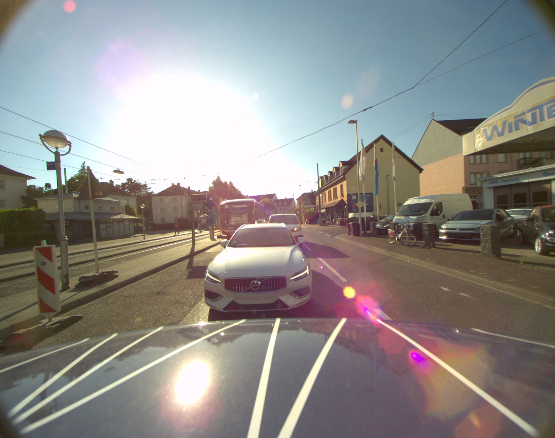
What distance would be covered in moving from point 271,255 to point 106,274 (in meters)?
6.38

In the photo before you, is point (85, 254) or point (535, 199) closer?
point (85, 254)

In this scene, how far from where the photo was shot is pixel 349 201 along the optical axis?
94.4ft

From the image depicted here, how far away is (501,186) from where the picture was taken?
1562 centimetres

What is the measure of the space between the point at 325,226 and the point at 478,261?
2414 cm

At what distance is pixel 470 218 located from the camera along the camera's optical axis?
9.88 metres

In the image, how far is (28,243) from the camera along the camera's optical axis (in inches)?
713

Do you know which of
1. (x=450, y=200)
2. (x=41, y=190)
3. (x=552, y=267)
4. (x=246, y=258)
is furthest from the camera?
(x=41, y=190)

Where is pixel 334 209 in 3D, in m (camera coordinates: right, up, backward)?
(10.08, 2.13, -35.35)

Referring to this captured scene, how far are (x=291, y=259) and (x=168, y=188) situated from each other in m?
68.3

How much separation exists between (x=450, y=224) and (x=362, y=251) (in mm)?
4233

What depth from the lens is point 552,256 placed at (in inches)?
217

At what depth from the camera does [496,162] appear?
29.1 metres

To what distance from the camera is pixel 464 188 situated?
2924cm

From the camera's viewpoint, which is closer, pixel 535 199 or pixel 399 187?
pixel 535 199

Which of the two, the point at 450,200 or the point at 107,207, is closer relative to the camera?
the point at 450,200

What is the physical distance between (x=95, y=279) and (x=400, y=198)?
3364 cm

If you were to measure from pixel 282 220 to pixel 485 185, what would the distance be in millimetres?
18410

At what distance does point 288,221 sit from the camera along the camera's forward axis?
11666mm

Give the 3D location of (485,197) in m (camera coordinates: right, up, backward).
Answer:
(18.07, 2.07, -17.05)

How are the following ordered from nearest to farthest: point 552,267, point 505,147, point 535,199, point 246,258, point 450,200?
point 246,258 < point 552,267 < point 505,147 < point 450,200 < point 535,199

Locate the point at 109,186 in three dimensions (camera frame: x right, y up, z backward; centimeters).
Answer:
(-5082, 1049, -5849)

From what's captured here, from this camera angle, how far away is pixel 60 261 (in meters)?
10.8
